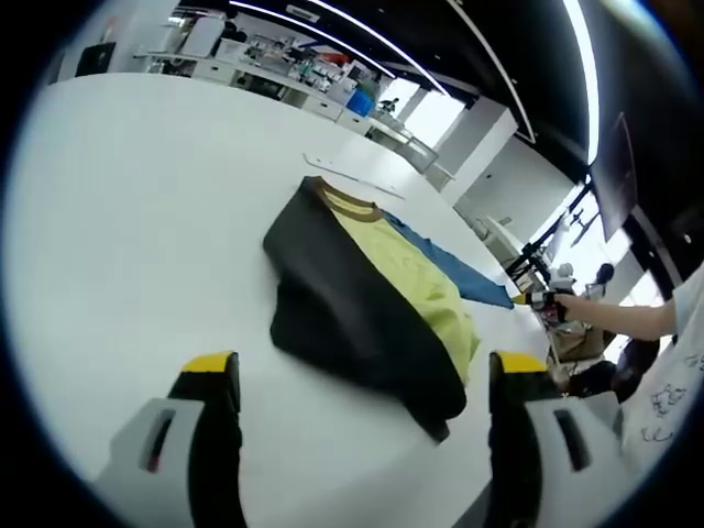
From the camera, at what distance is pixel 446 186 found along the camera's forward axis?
3.995 m

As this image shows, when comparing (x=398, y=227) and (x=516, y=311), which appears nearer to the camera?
(x=398, y=227)

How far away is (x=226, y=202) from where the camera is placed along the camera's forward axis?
8.74 inches

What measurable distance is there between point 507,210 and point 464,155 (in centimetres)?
157.7

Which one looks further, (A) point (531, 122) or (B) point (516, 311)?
(A) point (531, 122)

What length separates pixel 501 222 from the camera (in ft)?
9.621

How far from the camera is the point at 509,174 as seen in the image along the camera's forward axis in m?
4.152

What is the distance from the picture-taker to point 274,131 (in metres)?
0.459

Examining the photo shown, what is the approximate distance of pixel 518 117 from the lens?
124.58 inches

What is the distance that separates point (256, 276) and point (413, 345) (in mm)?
141

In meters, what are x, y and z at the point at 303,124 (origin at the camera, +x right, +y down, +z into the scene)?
(-0.188, -0.421, 0.633)

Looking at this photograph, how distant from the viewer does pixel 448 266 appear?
0.438m

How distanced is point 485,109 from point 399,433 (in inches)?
198.16

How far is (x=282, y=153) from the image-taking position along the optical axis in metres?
0.392

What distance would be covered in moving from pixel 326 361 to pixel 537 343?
62.5cm

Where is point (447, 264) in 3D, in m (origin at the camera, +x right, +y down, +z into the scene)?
(0.168, 0.013, 0.439)

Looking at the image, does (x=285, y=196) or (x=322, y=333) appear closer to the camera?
(x=322, y=333)

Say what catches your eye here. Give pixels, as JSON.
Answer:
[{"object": "white bench", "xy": [132, 220]}]
